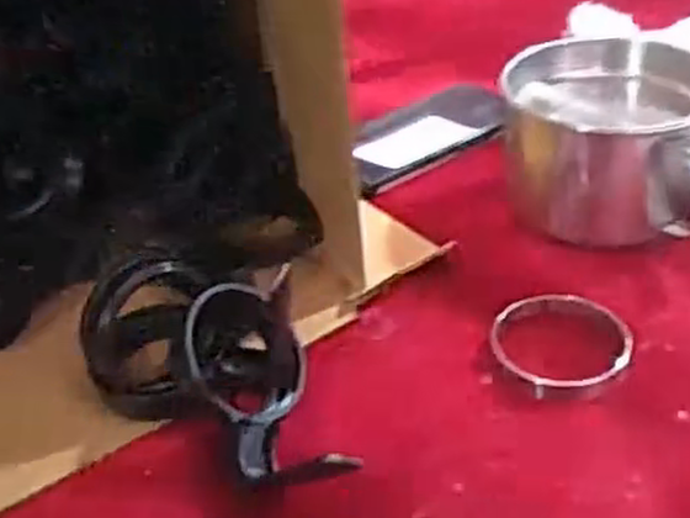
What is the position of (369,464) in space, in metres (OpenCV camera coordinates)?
(0.011, 0.097, 0.446)

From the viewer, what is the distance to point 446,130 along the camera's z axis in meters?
0.680

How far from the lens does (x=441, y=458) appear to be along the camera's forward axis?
0.451 meters

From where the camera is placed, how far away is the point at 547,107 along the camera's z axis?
0.603 metres

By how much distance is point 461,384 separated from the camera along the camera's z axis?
1.620 feet

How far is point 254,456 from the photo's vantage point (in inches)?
17.42

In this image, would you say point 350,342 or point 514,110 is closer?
point 350,342

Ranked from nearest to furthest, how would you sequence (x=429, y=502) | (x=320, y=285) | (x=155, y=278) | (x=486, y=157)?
(x=429, y=502)
(x=155, y=278)
(x=320, y=285)
(x=486, y=157)

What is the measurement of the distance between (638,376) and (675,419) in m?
0.033

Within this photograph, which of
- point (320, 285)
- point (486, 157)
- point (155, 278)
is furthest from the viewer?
point (486, 157)

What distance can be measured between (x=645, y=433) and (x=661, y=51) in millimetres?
264

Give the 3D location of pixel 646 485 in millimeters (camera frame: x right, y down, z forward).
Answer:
(136, 102, 427)

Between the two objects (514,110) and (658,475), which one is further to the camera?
(514,110)

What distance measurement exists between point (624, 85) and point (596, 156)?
0.243ft

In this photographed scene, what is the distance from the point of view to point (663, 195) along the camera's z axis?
0.556 metres

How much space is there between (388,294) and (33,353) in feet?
0.711

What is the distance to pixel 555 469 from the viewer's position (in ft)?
1.449

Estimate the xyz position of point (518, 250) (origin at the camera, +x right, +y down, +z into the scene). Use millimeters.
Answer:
(106, -5, 574)

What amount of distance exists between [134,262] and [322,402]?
11.8cm

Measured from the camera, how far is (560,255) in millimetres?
566

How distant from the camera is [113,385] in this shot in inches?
18.45

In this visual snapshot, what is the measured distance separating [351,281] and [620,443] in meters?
0.174
